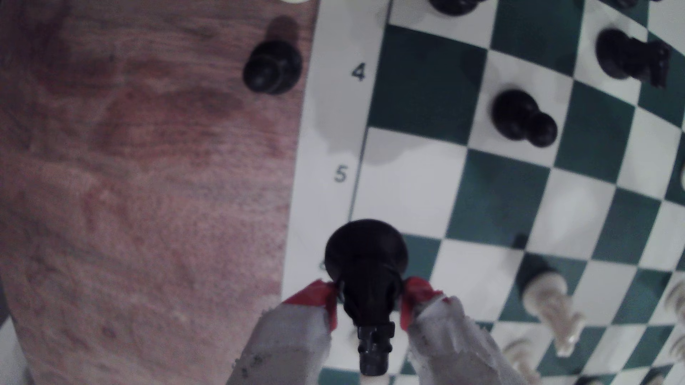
The distance from the camera to point (225, 352) comes out to 19 centimetres.
Going straight from point (291, 274) to point (350, 338) covers 4 centimetres.
Seen from the camera, point (140, 232) lies at a depth of 16 centimetres.
In camera coordinates, point (363, 97) has a depth of 15 centimetres.
By my estimate, point (291, 274) is 17 centimetres from the camera.
Point (605, 333) sits 20 centimetres from the camera.
From the lens, point (350, 338) is about 19 centimetres away.
The range from the camera to point (189, 232) is 16 centimetres.
